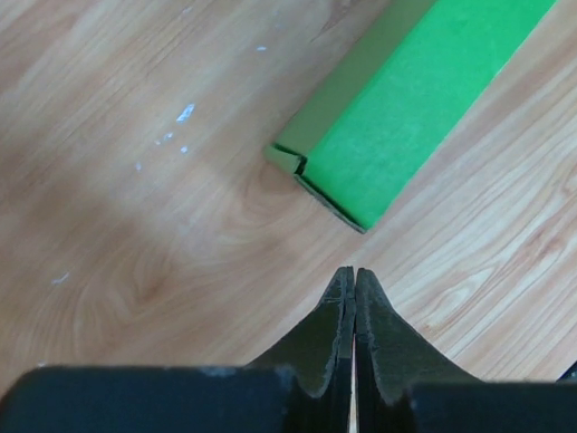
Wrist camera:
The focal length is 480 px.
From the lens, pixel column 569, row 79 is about 200 millimetres away.
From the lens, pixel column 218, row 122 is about 192 millimetres away.
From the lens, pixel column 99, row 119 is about 189 millimetres away.
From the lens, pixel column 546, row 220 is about 210 millimetres away.
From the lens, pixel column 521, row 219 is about 209 millimetres away.
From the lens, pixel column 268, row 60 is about 190 millimetres away.
